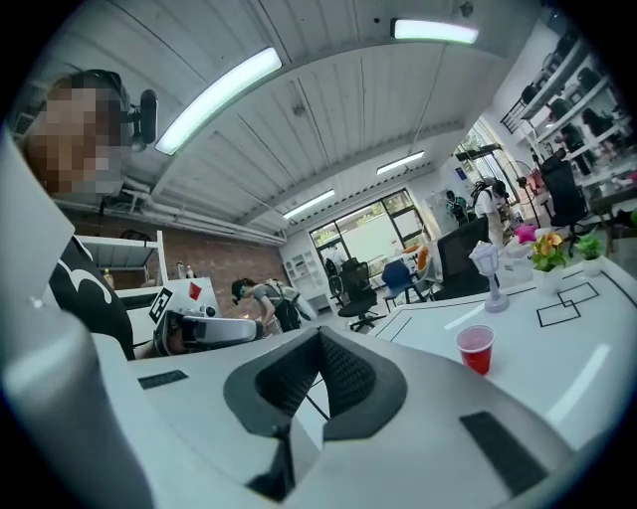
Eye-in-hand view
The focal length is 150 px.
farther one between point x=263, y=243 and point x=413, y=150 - point x=263, y=243
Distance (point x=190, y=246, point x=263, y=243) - 222 centimeters
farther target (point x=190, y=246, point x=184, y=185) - point x=190, y=246
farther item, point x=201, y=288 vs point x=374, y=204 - point x=374, y=204
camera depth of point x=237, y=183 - 216 centimeters
